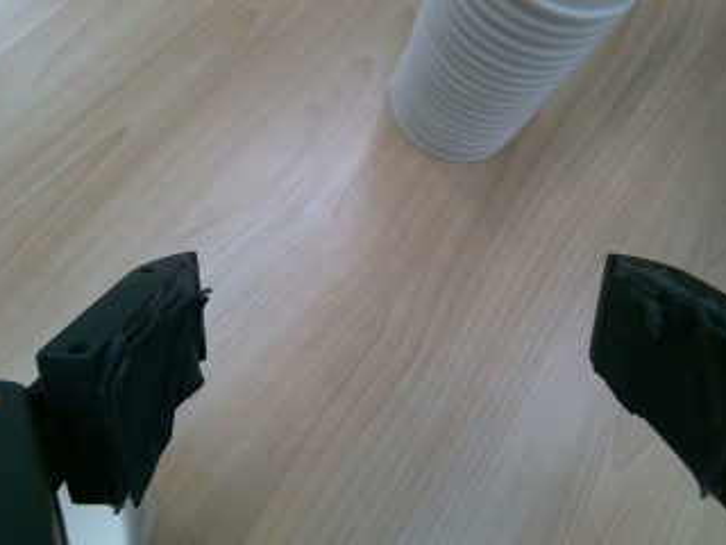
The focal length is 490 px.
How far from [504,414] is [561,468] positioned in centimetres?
3.5

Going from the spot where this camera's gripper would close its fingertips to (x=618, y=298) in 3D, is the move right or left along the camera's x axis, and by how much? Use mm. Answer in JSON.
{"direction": "right", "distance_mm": 33}

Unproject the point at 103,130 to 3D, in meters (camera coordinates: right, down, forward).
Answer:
(-0.123, -0.067, 0.229)

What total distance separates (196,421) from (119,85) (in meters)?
0.166

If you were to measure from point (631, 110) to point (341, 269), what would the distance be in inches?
8.21

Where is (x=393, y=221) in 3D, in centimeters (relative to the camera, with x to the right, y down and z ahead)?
(1.5, -2.5, 24.6)

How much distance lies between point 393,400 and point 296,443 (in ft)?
0.153

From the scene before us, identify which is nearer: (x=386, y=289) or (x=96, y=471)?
(x=96, y=471)

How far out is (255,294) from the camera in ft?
0.727

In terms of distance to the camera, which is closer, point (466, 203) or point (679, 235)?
point (466, 203)

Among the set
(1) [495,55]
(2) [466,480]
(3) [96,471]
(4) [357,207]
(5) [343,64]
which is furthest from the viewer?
(5) [343,64]

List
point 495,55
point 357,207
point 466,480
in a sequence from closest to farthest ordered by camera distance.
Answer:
point 495,55 < point 466,480 < point 357,207

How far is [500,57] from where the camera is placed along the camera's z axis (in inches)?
7.64

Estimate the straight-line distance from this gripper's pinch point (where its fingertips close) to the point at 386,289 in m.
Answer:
0.124

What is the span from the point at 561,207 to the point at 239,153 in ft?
0.565

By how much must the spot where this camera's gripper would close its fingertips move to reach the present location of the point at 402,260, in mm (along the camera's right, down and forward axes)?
(12, -8, 129)

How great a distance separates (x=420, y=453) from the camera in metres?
0.216

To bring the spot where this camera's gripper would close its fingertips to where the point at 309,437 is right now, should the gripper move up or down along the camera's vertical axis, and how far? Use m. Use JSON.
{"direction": "down", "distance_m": 0.068}

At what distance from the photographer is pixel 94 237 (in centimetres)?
21.4

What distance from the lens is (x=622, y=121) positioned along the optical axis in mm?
296

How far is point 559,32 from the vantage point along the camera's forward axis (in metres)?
0.180

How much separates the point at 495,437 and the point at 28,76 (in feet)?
0.910

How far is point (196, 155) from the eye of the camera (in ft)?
0.772

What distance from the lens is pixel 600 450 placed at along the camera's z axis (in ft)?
0.766

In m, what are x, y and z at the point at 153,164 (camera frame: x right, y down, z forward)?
(-0.099, -0.051, 0.229)

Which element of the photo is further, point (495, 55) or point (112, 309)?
point (495, 55)

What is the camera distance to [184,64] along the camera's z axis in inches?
9.77
